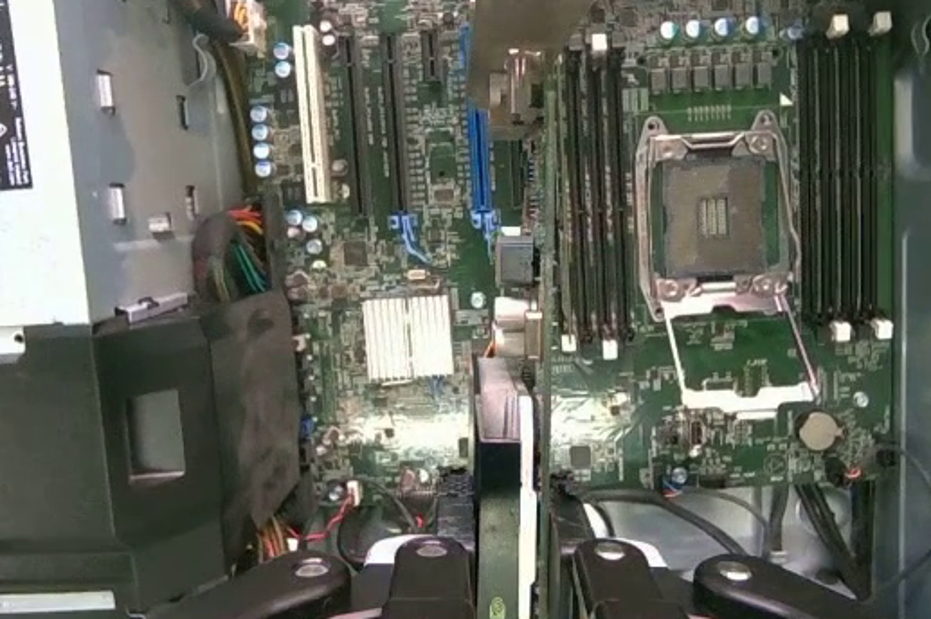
est. distance the CPU socket near (717, 240) to the heatsink near (406, 330): 6.5 in.
the heatsink near (406, 330) grasp width: 1.7 in.
the CPU socket real width: 3.1 in.
the CPU socket depth (from camera): 14.0 in.
lens-to-heatsink near (406, 330) distance: 14.4 in.
the CPU socket span: 5.4 in.
